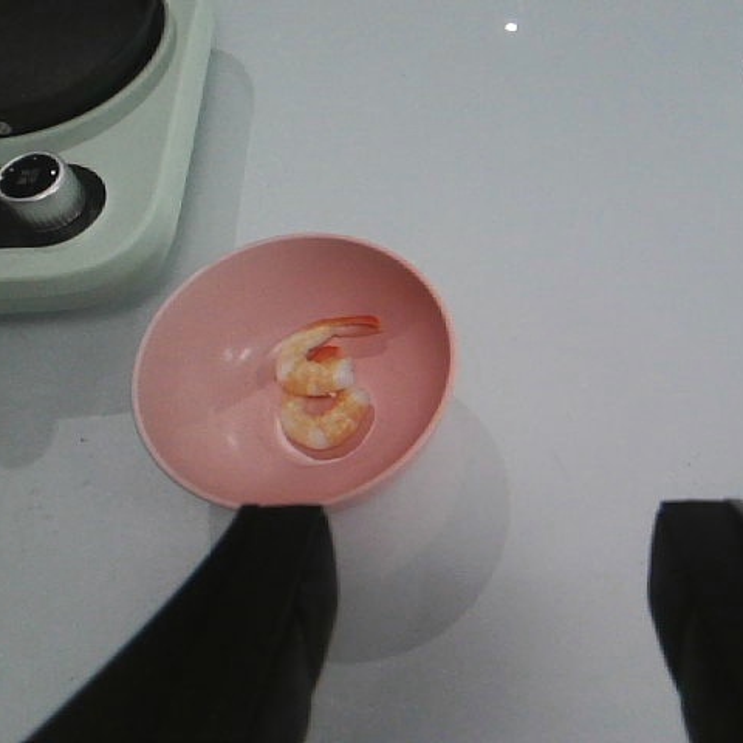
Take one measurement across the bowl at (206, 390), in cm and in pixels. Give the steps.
Physical size ≈ 13.2 cm
Edges: (133, 374), (453, 365)
Size in the image = √((453 − 133)² + (374 − 365)²) = 320 px
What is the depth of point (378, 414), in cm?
35.8
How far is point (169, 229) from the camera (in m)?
0.379
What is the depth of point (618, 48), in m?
0.508
